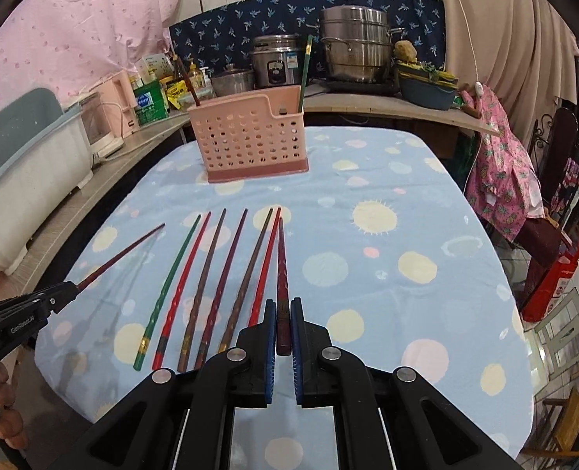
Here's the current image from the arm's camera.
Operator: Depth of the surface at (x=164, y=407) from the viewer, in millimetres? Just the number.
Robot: 45
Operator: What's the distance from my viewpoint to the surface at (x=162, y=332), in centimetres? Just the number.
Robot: 21.6
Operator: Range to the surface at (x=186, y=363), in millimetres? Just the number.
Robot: 190
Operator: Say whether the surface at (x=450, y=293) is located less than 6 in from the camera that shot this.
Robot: no
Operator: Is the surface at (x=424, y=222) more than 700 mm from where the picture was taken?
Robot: no
